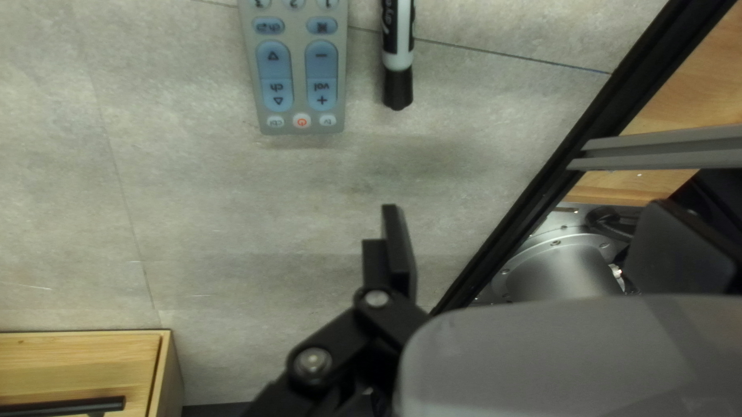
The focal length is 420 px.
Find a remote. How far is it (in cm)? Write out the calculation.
Pixel: (295, 29)
Edge pixels: (249, 67), (345, 67)
Apparent size = 345 − 249 = 96 px
Real size ≈ 4.6 cm
Depth = focal length × real size / apparent size = 420 × 4.6 / 96 = 20.1 cm
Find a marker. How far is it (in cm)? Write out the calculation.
Pixel: (392, 44)
Edge pixels: (382, 55), (412, 55)
Apparent size = 412 − 382 = 30 px
Real size ≈ 1.6 cm
Depth = focal length × real size / apparent size = 420 × 1.6 / 30 = 22.4 cm
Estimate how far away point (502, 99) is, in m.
0.26
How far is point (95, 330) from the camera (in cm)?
42.1
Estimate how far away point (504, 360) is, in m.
0.07
